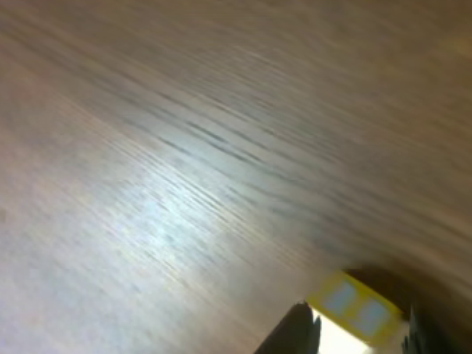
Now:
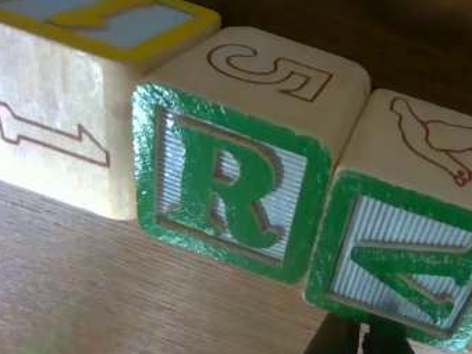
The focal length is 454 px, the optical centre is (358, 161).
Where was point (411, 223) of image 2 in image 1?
out of view
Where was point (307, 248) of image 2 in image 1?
out of view
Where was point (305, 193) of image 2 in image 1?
out of view
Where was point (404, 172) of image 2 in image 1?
out of view
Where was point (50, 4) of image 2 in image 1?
[328, 305]
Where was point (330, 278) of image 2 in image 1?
out of view
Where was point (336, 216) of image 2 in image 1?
out of view
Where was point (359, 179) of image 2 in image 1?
out of view
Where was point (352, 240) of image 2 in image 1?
out of view
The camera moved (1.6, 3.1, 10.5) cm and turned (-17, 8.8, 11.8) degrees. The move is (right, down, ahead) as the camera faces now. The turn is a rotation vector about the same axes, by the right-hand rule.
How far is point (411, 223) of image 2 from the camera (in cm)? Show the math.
Same point in image 1: out of view, so can't triangulate
Depth by eye ≈ 6.4 cm
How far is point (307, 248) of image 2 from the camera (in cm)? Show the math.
Same point in image 1: out of view, so can't triangulate
Depth by eye ≈ 7.0 cm
